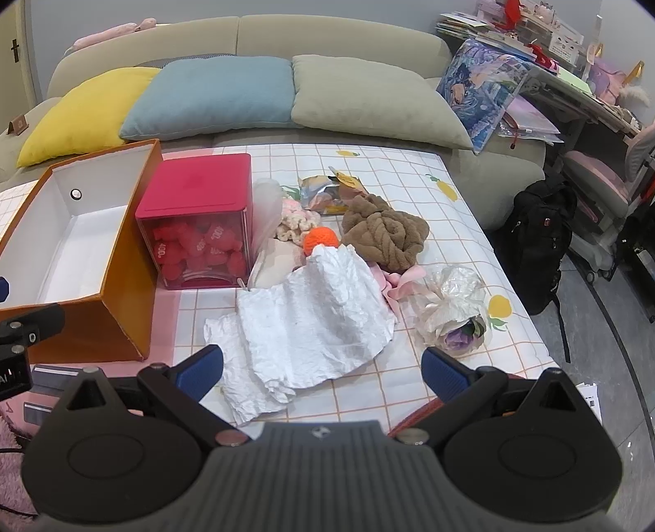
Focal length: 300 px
Q1. is the spot at pixel 129,151 closer than 10 inches to the camera
True or false?
A1. False.

Q2. Can you tell how far the spot at pixel 311,374 is from the camera, in inches? Roughly is fine.
A2. ~11 inches.

Q3. Depth order question: does the spot at pixel 358,256 come after the spot at pixel 284,517 going away from the camera? True or false?
A3. True.

Q4. Would the spot at pixel 523,171 be more than 60 inches from the camera in this shot? True or false?
A4. False.

Q5. Tell me how far into the scene the spot at pixel 291,303 sits, measured from the camera. In inches, please. Roughly is fine.
A5. ~12 inches.

Q6. Distance from the spot at pixel 358,256 to the spot at pixel 291,303, in inches? Roughly is fine.
A6. ~3 inches.

